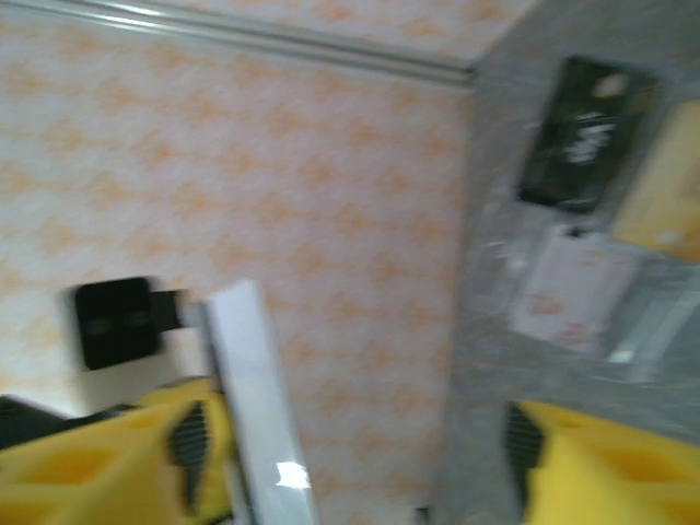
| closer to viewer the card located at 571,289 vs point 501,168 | the card located at 571,289 |
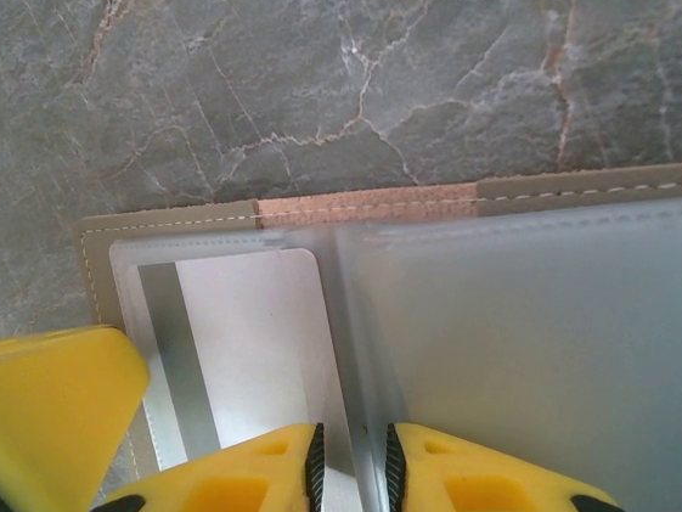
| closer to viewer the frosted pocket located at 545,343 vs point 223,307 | the frosted pocket located at 545,343 |
